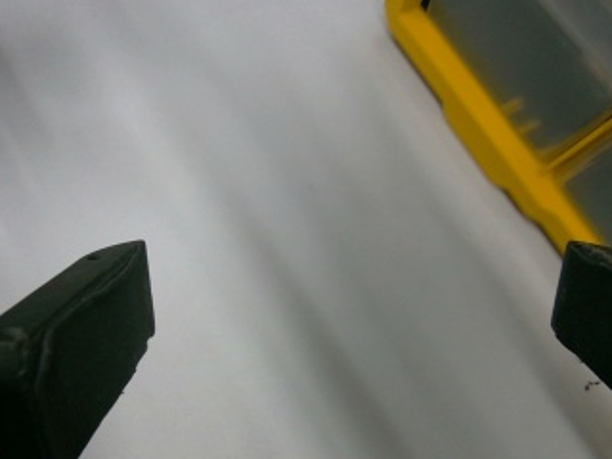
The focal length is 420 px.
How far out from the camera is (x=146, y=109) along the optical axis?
0.239m

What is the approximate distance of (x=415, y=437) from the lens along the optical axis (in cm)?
19.4

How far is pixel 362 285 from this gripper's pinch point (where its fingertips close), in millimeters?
107

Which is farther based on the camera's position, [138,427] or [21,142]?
[21,142]

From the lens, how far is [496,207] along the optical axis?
23.3cm

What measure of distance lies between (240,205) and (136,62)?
112mm

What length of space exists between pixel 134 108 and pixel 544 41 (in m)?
0.213

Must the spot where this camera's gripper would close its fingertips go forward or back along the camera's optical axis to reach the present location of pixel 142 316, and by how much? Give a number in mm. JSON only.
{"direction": "back", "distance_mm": 28}

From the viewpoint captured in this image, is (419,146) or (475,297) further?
(419,146)

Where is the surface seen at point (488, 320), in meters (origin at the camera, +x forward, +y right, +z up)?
(0.213, 0.095, -0.047)

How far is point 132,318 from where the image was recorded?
0.265 feet

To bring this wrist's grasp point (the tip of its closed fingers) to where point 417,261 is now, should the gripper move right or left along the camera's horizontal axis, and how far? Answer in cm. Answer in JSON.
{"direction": "right", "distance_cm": 4.8}

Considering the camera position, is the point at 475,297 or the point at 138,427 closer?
the point at 138,427

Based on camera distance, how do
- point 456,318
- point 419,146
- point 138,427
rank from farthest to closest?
point 419,146 > point 456,318 > point 138,427

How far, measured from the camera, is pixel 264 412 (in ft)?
0.635

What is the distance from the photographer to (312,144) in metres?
0.239

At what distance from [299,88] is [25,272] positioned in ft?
0.577

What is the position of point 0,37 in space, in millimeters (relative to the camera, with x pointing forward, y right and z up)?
(248, -180, 113)

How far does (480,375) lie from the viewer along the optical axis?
0.204m

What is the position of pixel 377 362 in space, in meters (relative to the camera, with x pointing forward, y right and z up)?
(0.204, 0.035, -0.065)

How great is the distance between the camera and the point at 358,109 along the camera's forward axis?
0.248 metres

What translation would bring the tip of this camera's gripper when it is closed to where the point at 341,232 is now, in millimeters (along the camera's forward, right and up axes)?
(111, 7, 5)

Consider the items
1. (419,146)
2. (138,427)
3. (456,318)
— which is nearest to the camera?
(138,427)

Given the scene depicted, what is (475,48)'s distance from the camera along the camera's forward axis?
220mm

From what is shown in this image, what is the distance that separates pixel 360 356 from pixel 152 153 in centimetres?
15.5

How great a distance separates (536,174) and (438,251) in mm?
64

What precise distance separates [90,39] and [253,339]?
0.204m
